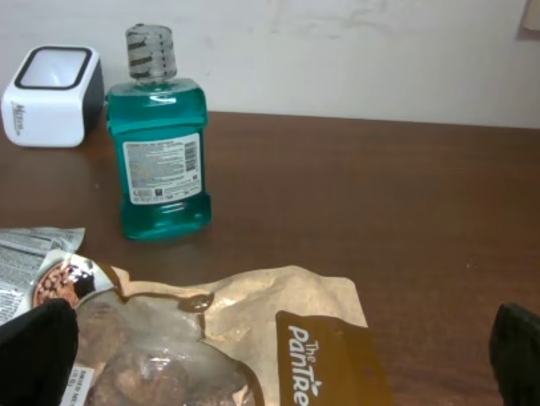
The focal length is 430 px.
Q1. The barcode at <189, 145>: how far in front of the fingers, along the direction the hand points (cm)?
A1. 24.7 cm.

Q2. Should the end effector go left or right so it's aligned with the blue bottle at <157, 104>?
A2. Left.

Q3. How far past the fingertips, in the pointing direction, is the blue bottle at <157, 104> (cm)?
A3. 23.4 cm.

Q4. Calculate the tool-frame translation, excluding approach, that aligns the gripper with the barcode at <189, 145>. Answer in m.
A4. Left 0.075 m, down 0.058 m.

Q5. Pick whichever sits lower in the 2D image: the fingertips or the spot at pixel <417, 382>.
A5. The spot at pixel <417, 382>.

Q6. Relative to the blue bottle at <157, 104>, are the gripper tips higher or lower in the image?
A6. Lower.

